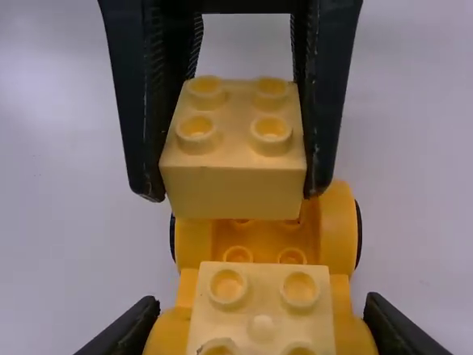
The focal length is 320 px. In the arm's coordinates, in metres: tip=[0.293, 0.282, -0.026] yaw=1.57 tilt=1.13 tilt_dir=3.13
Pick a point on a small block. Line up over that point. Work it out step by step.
Small block: pixel (260, 328)
Going straight down, the gripper lands at: (262, 314)
Gap right in the picture ≈ -0.001 m
Gap up in the picture ≈ -0.012 m
Picture right, in the arm's axes = (cos(yaw), sin(yaw)) = (cos(1.57), sin(1.57)) = (0.001, 1.000)
Picture up, in the arm's axes = (-sin(yaw), cos(yaw)) = (-1.000, 0.001)
Move = gap right · picture right + gap up · picture up = -0.001 · (0.001, 1.000) + (-0.012) · (-1.000, 0.001) = (0.012, -0.001) m
New position = tip + move = (0.293, 0.282) + (0.012, -0.001) = (0.305, 0.281) m
Distance to move = √(0.012² + (-0.001)²) = 0.012 m
Lined up to begin with (within 0.02 m)? 0.012 < 0.02, so yes
